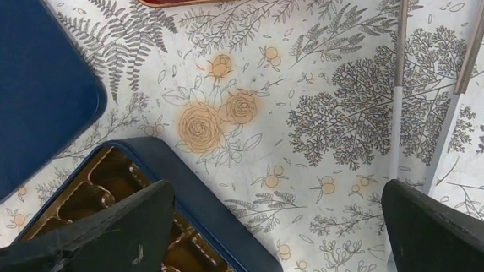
Question: If the image were cropped to keep only x < width / 2, would the blue lid be cut out?
Answer: No.

Question: Should an alarm that triggers when the blue lid is left of the gripper in the camera view stay silent?
Answer: No.

